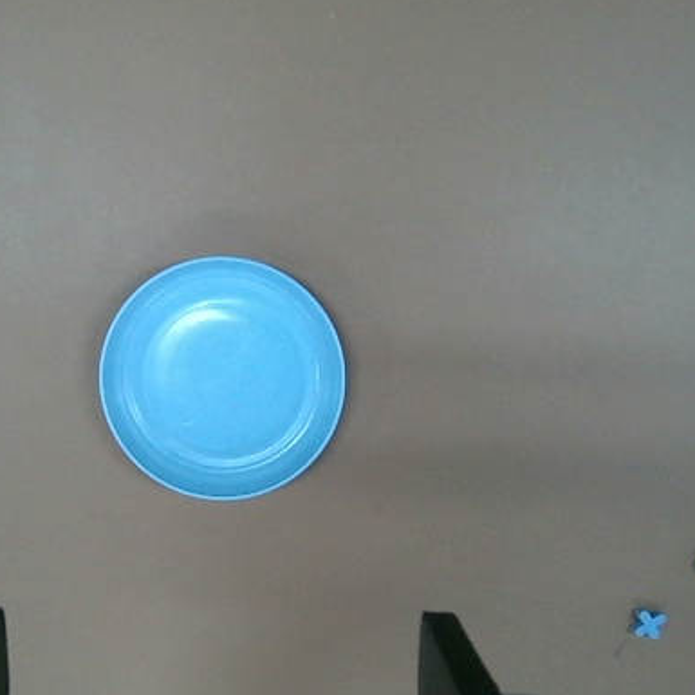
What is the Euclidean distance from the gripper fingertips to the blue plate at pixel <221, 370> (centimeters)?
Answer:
42.9 cm
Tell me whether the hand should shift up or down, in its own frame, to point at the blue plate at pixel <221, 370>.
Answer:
up
